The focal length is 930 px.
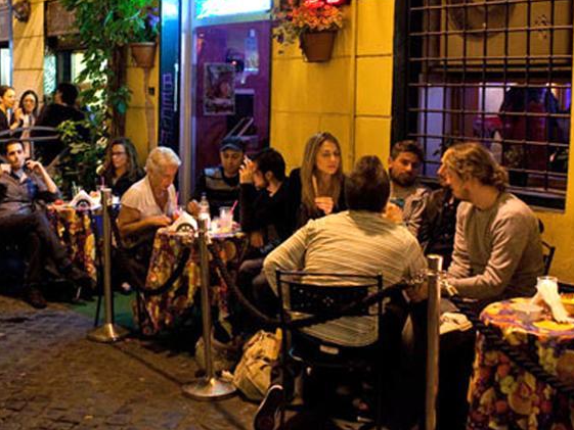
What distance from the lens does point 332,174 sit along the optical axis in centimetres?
681

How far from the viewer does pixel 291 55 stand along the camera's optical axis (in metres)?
8.50

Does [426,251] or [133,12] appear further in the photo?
[133,12]

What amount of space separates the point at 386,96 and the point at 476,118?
0.80 meters

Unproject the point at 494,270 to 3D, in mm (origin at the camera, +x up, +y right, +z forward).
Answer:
(-293, 1110, 5041)

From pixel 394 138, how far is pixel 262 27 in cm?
232

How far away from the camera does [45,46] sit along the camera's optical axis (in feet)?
41.3

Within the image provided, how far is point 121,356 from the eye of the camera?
256 inches

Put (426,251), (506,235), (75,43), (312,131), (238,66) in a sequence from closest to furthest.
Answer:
(506,235)
(426,251)
(312,131)
(238,66)
(75,43)

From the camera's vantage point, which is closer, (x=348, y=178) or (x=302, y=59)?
(x=348, y=178)

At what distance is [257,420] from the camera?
498 centimetres

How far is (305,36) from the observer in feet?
26.2

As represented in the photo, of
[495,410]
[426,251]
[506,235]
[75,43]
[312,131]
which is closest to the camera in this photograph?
[495,410]

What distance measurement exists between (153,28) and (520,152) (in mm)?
5039

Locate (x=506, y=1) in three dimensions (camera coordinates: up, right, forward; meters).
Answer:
(1.54, 1.58, 6.68)

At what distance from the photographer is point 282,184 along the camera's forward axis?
706cm

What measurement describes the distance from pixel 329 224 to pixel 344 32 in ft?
11.1

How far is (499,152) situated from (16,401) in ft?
12.5

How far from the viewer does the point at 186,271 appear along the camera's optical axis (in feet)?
21.7

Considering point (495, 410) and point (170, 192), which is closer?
point (495, 410)

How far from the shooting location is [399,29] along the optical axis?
293 inches

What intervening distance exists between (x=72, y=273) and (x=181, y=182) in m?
2.65

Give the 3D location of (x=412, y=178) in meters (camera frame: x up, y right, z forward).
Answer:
(0.27, 0.90, 6.68)
